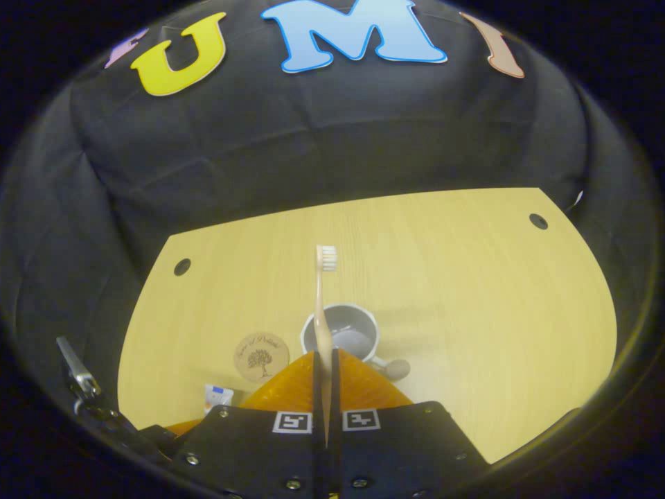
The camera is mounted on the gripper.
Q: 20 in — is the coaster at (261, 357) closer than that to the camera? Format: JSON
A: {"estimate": true}
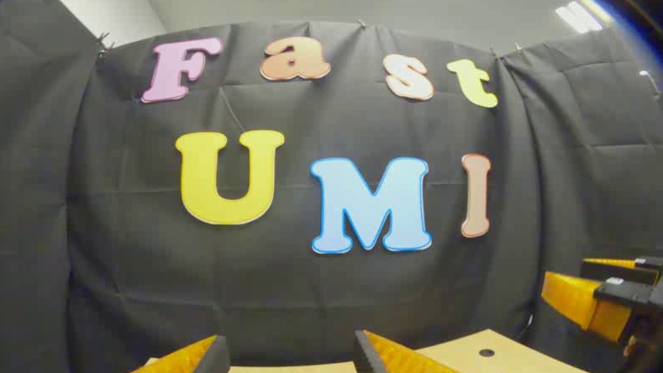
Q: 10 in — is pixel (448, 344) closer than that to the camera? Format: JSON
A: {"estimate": false}
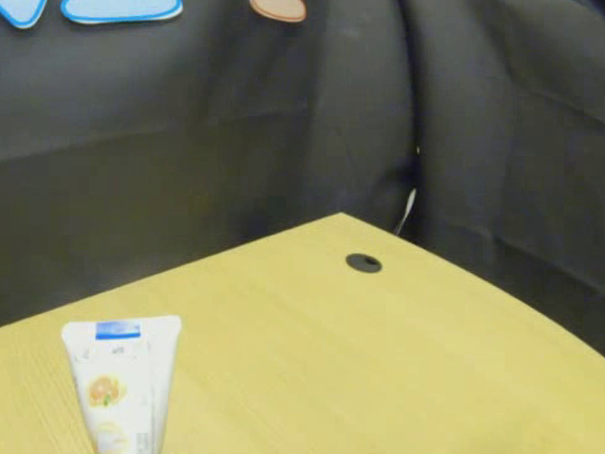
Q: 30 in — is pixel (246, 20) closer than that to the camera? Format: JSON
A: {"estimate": true}
